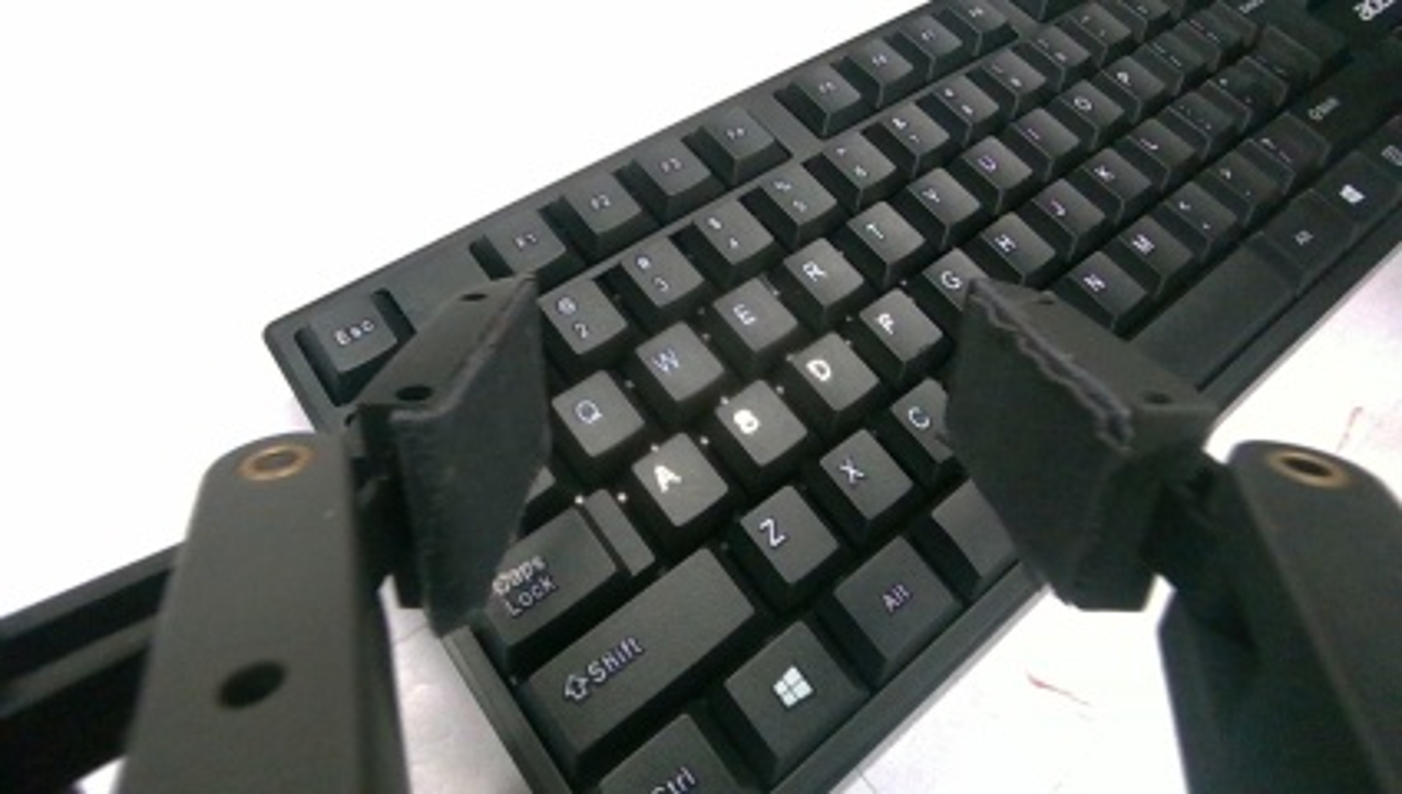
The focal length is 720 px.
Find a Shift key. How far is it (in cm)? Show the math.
Location: (600, 693)
Edge pixels: (545, 738), (738, 593)
Size in the image = sqrt((738 - 545)^2 + (738 - 593)^2) = 241 px
Actual size: about 3.8 cm
Distance = focal length * actual size / size in the image = 720 * 3.8 / 241 = 11.4 cm
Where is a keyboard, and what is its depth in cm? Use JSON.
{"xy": [1122, 153], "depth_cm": 17.9}
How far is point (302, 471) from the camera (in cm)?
6.9
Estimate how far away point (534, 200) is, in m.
0.16
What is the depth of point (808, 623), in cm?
12.2
